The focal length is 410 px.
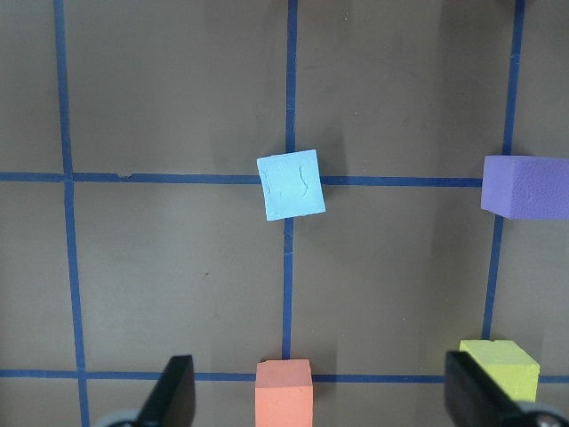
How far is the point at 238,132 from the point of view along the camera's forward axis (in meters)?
0.448

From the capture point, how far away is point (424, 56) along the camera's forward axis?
43.6 centimetres

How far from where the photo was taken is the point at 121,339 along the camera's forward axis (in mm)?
488

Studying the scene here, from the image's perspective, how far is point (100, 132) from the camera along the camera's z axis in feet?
1.467

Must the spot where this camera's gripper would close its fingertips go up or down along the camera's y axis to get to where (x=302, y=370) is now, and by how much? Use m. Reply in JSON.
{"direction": "down", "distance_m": 0.121}

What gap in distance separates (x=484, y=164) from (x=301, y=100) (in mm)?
213

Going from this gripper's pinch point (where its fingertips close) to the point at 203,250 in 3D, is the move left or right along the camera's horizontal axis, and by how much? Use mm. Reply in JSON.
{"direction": "left", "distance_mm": 106}

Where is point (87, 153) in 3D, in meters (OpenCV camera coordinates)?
(-0.217, -0.066, 0.451)

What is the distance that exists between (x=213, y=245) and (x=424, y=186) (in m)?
0.245

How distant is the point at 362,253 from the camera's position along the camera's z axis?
47.3cm

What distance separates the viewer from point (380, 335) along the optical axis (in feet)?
1.607

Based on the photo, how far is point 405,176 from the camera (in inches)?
18.02

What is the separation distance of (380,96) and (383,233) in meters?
0.150

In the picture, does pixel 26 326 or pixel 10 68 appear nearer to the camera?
pixel 10 68

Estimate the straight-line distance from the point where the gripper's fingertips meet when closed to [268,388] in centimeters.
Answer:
30.6

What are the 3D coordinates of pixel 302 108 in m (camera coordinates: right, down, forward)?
(0.018, -0.113, 0.445)

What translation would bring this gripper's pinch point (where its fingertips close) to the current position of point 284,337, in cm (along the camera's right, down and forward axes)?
(-1.3, 8.9, 32.9)

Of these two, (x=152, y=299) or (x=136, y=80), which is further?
(x=152, y=299)

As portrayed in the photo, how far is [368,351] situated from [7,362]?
43.2cm

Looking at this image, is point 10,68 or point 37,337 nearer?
point 10,68

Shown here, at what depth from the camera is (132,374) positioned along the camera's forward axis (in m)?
0.496

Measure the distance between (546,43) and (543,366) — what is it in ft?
1.225

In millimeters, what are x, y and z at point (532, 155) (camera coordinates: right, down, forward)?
(271, -64, 454)

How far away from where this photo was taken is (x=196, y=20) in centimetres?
42.8

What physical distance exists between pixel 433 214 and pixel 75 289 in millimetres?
419
